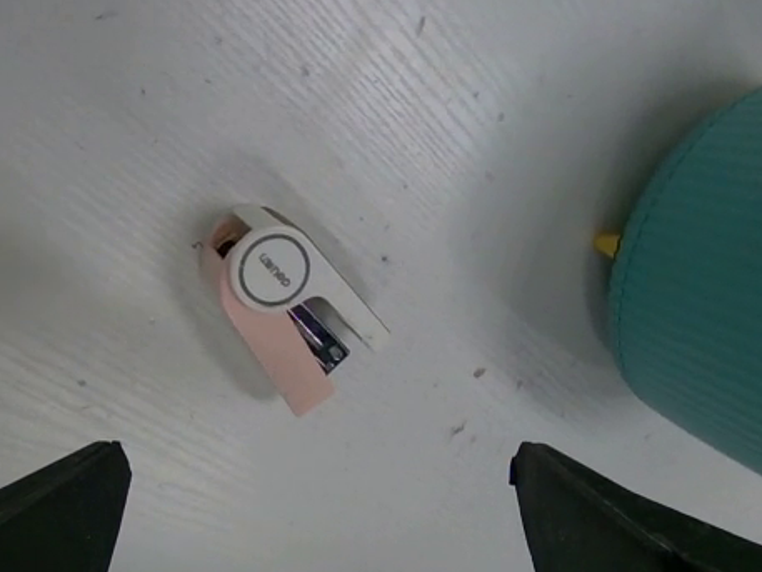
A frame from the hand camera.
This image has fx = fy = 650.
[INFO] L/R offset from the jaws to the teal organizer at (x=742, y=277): Right: 13.1 cm
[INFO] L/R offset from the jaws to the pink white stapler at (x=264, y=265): Left: 1.6 cm
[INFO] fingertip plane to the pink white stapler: 5.7 cm
